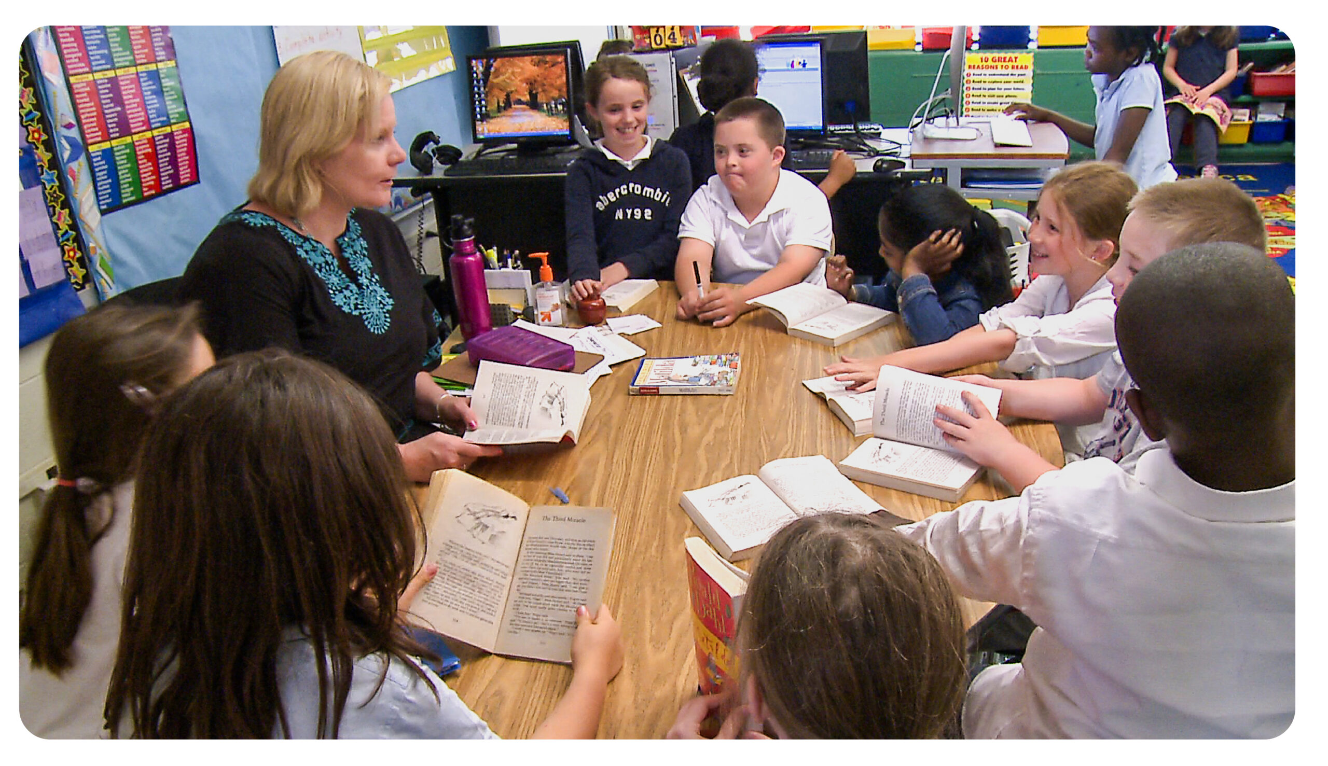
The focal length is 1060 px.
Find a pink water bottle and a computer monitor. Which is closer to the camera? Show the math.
Pink water bottle: at (469, 279), depth ≈ 190.8 cm
Computer monitor: at (525, 95), depth ≈ 340.1 cm
Compare the depths: 190.8 < 340.1
Closer to the camera: pink water bottle
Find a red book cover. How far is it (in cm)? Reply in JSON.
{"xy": [714, 613], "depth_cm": 105.4}
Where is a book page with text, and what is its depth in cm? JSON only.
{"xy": [470, 558], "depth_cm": 126.7}
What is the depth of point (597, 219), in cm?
266.7
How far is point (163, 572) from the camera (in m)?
0.995
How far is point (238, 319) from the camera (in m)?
1.544
